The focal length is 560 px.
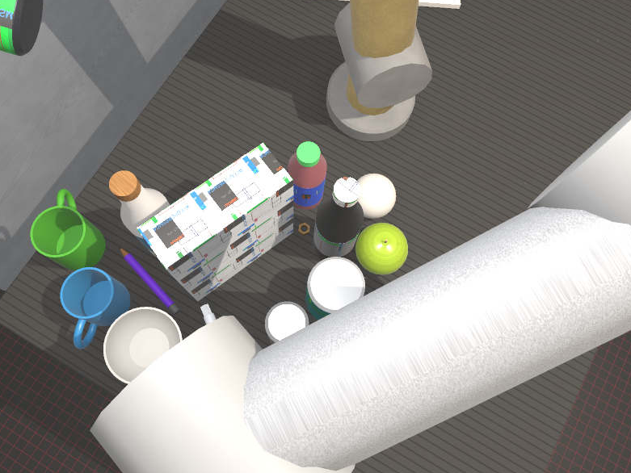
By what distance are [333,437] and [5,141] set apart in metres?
1.031

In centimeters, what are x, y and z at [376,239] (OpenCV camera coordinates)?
(8.5, 0.4, 77.2)

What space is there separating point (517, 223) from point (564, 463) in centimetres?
153.6

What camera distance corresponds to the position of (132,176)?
61.0 cm

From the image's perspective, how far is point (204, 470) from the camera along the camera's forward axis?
0.236 m

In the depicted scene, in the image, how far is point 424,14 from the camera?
95.7 centimetres

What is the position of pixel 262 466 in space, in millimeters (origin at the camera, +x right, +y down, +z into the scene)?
(-22, 98, 238)

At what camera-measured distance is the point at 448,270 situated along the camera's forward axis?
24.6cm

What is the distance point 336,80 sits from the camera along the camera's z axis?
34.47 inches

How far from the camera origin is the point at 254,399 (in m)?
0.249

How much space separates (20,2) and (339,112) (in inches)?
18.73

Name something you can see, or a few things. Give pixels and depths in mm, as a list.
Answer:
- can (333,286): 709 mm
- bottle (338,220): 668 mm
- mug (91,299): 797 mm
- ball (376,195): 793 mm

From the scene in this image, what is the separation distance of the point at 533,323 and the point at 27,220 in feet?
4.096

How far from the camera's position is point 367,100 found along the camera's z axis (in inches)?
30.32

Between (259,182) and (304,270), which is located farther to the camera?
(304,270)

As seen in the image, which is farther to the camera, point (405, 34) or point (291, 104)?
point (291, 104)

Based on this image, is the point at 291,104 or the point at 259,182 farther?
the point at 291,104

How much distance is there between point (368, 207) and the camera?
800mm
